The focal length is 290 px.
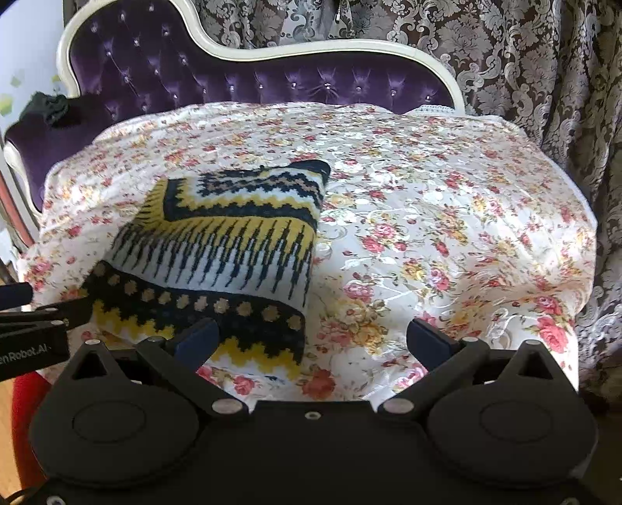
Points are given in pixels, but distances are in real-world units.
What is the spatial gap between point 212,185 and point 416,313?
24.6 cm

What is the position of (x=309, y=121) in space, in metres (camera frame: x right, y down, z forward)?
(-0.011, -0.294, 0.591)

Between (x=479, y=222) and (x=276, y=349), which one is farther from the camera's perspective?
(x=479, y=222)

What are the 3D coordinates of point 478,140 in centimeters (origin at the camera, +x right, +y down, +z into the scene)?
(38.9, -27.1, 57.0)

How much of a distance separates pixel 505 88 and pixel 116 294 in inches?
39.52

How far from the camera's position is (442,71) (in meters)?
0.65

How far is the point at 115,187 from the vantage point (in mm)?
426

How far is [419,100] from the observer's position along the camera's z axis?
0.69 metres

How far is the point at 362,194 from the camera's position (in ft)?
1.20

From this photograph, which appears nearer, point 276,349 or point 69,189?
point 276,349

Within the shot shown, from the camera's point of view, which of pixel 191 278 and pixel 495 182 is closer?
pixel 191 278

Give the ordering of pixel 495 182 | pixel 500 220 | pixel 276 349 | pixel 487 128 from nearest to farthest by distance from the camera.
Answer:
pixel 276 349, pixel 500 220, pixel 495 182, pixel 487 128

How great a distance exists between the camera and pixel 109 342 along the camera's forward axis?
0.625ft

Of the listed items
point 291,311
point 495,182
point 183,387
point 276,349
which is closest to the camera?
point 183,387

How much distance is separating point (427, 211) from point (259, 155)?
282mm

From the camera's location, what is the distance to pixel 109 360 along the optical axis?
0.07 meters

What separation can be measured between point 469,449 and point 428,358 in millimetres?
66

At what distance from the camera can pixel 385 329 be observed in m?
0.22

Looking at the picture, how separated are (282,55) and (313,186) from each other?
0.63m

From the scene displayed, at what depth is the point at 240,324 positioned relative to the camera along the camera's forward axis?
7.12 inches

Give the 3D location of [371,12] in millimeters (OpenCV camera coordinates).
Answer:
(154, -657, 571)

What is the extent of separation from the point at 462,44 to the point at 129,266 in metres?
0.89

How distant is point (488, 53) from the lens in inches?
21.46
